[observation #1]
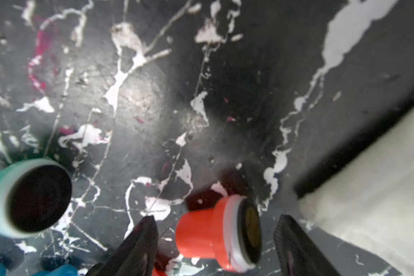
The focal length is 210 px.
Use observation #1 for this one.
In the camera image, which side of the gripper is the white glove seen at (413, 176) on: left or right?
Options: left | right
right
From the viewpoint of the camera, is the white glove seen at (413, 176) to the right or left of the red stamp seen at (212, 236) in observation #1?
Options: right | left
right
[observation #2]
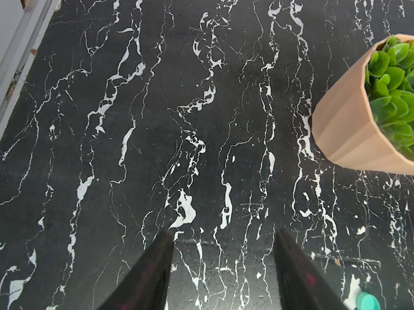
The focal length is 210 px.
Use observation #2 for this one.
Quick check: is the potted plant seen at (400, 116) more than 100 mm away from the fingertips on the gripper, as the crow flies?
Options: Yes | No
Yes
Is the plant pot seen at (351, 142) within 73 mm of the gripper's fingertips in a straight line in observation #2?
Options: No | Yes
No
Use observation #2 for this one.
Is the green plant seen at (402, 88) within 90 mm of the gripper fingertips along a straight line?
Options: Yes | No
No
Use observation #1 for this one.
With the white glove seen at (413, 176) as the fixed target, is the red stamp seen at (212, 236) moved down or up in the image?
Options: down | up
up
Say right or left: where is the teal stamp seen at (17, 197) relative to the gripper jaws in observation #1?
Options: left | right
left
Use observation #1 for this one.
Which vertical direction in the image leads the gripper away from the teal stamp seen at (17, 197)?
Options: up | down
down
